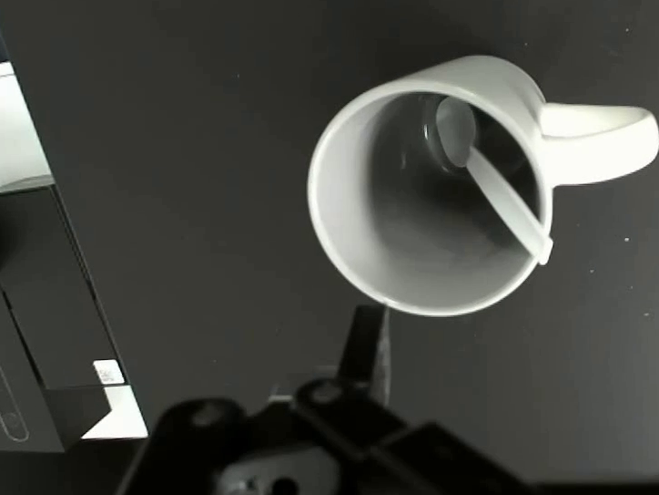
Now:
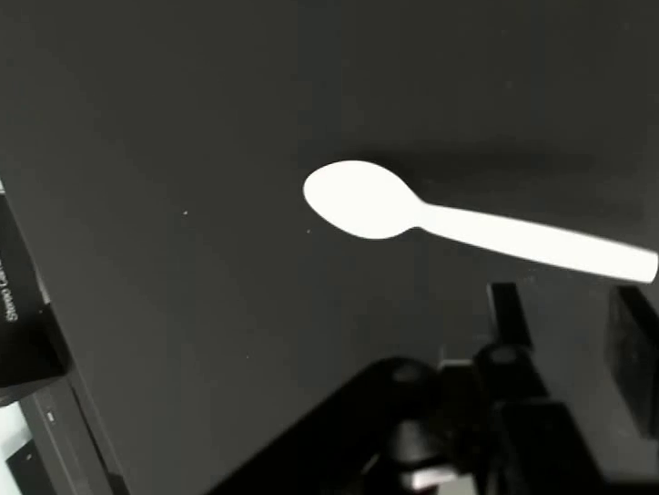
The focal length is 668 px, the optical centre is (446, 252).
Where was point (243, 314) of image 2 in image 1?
[235, 24]
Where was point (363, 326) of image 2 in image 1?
[361, 3]
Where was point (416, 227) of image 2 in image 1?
out of view
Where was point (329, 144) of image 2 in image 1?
out of view
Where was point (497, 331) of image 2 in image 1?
on the gripper
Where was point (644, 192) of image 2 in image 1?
out of view
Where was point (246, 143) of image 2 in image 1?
out of view
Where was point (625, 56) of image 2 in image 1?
out of view
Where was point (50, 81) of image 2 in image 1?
out of view
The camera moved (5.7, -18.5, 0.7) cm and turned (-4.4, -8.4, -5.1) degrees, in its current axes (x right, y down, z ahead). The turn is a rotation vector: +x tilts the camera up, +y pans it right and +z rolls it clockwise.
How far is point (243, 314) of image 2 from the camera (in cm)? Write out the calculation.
Same point in image 1: (235, 24)
Lens distortion: small
With the camera's turn undone = (235, 24) rotated by (4.4, 8.4, 5.1) degrees = (357, -40)
Shift in y = -40 - 314 = -354 px
Pixels from centre = -40 - 252 = -292 px
Depth = (focal length * move down - pixels from centre * move ahead) / shift = (668 * (-18.5) - (-292) * 0.7) / (-354) = (-12358 - (-204.4)) / (-354) = -12153.6 / (-354) = 34.3 cm
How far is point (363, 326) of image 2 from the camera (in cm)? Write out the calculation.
Same point in image 1: (361, 3)
Lens distortion: small
With the camera's turn undone = (361, 3) rotated by (4.4, 8.4, 5.1) degrees = (484, -58)
Shift in y = -58 - 326 = -384 px
Pixels from centre = -58 - 252 = -310 px
Depth = (focal length * move down - pixels from centre * move ahead) / shift = (668 * (-18.5) - (-310) * 0.7) / (-384) = (-12358 - (-217)) / (-384) = -12141 / (-384) = 31.6 cm
